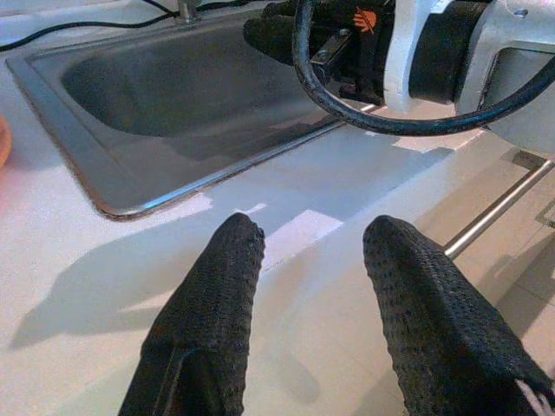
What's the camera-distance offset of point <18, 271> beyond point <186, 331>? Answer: 3.2 in
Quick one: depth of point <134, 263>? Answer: 5.6 in
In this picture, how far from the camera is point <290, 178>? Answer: 7.2 in
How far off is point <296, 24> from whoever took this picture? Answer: 4.9 in
